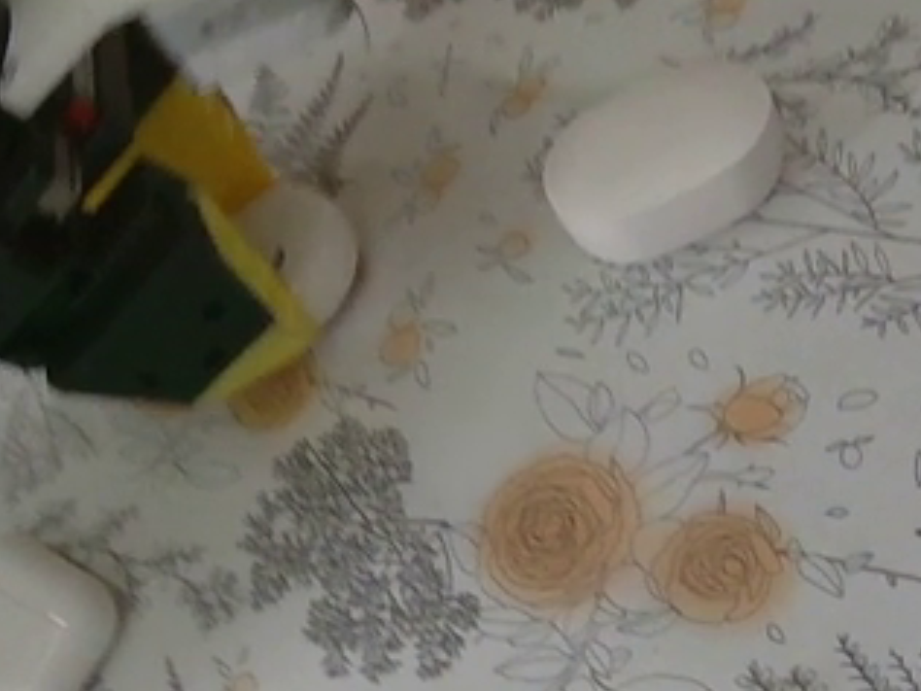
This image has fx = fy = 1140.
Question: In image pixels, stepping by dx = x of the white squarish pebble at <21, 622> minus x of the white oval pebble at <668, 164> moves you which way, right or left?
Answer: left

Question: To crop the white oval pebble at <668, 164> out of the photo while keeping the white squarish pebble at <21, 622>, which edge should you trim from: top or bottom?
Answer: top

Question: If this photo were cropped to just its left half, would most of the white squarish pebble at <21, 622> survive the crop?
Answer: yes

